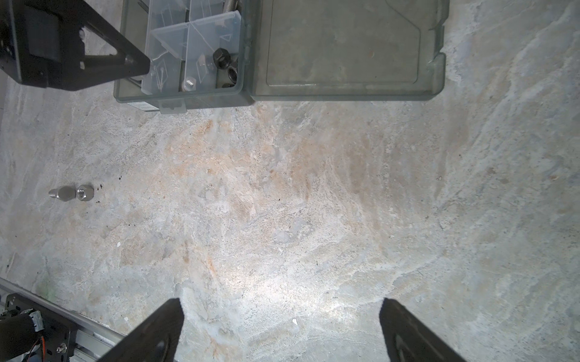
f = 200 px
Is the target, the silver cap nut located at (85, 192), left or right of where the fingers are? Tell me briefly. Confirmed: left.
From the fingertips, how far forward (along the gripper axis) is the silver cap nut located at (85, 192) in inches? A rough figure will do. Tell me briefly. Around 10 inches to go.
